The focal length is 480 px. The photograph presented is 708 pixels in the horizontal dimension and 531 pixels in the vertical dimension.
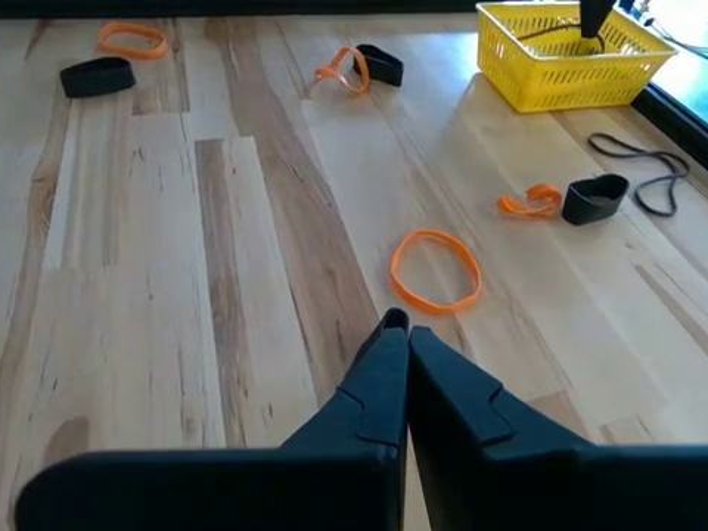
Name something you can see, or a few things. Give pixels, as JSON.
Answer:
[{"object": "orange band", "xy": [435, 272]}, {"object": "black band", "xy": [593, 198]}]

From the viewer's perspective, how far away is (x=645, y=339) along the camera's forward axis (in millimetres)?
270

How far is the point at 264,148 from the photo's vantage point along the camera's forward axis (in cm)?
35.9

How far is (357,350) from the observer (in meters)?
0.251

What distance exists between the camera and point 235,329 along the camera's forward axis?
9.95 inches

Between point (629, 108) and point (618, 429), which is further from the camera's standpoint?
point (629, 108)

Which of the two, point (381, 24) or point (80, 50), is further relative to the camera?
point (381, 24)

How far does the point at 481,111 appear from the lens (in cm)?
42.2

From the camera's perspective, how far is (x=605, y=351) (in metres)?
0.263

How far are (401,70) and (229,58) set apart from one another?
160mm

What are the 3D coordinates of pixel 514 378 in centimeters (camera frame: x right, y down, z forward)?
(8.4, 5.9, 24.7)

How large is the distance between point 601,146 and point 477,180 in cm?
13.2

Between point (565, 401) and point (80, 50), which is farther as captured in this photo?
point (80, 50)

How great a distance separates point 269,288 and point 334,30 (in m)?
0.352

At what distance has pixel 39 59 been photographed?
415 mm

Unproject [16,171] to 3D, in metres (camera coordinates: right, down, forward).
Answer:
(-0.222, -0.062, 0.320)

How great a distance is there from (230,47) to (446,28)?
0.242 meters

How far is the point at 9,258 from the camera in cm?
27.1
